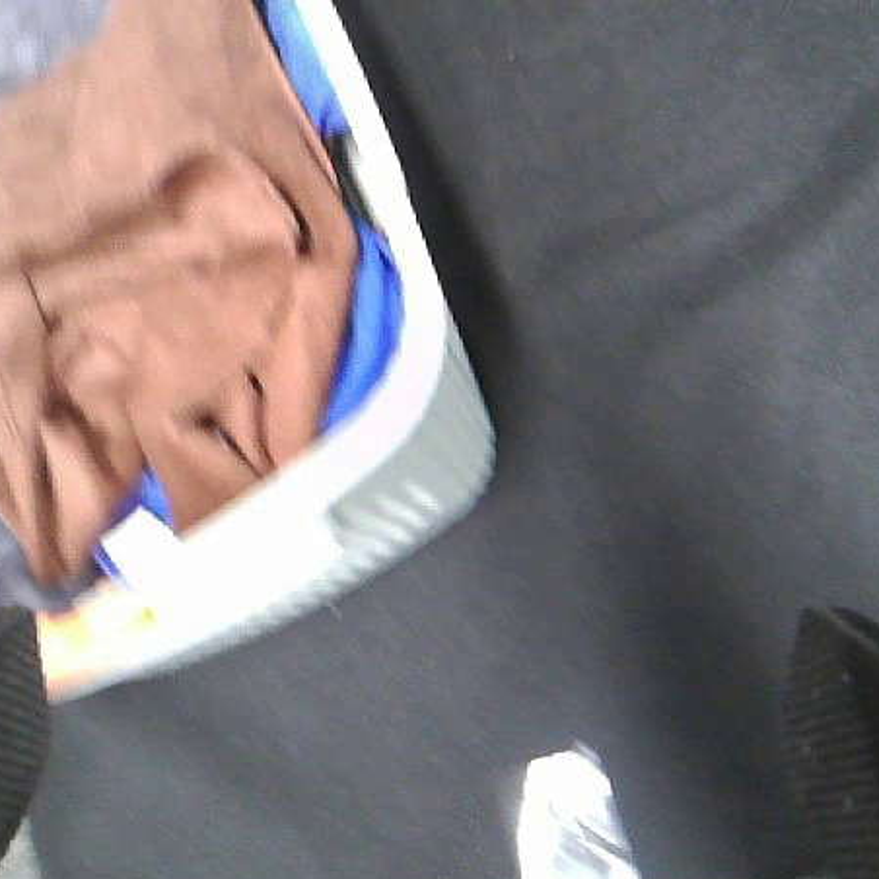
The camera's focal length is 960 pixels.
Query: The rust-brown towel @ (133, 292): how far in front of the fingers, along the direction the hand points? (in cm) A rough figure will do. Write numbers in words.
Result: Thirty-two centimetres
